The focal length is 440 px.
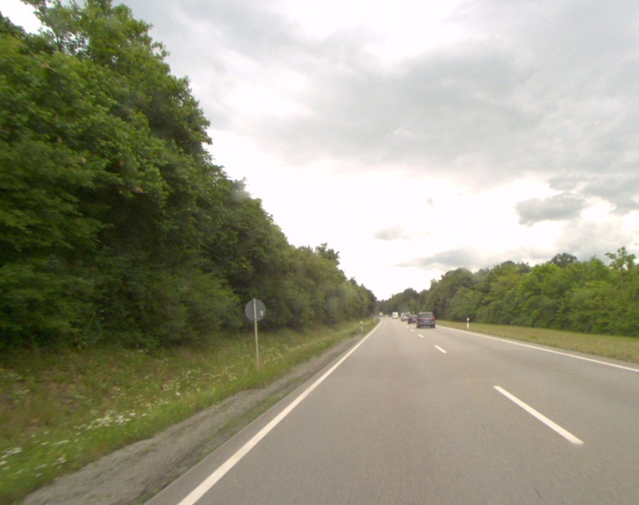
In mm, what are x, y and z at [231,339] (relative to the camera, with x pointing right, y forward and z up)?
(-3685, 19952, -3882)

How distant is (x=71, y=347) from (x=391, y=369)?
8.01 meters

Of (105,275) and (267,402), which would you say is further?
(105,275)

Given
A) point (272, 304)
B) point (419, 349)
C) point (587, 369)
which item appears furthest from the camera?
point (272, 304)

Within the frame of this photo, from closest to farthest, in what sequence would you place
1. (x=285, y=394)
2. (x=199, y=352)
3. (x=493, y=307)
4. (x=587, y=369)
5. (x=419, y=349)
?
(x=285, y=394)
(x=587, y=369)
(x=199, y=352)
(x=419, y=349)
(x=493, y=307)

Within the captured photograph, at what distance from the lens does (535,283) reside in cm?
5578

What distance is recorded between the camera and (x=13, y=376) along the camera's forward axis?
9.08 m

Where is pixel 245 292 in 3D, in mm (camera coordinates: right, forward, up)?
(-3126, 20799, -1946)

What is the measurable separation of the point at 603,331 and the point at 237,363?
1269 inches

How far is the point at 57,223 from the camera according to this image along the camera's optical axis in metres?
8.99

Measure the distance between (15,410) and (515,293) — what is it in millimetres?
64581

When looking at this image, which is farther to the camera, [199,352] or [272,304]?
[272,304]

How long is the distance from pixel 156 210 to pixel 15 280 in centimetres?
418

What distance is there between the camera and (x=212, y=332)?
1681cm

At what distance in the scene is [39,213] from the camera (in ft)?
29.1

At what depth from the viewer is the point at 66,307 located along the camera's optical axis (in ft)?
33.3

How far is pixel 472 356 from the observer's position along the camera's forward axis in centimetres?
1519

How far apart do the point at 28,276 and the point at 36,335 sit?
1602 mm

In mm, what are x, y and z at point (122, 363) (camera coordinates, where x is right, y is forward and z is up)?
(-4898, 11978, -2898)

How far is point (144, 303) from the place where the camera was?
43.7 ft

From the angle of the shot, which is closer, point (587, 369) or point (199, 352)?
point (587, 369)

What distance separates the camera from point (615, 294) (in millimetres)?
32582

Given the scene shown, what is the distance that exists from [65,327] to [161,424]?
377 cm
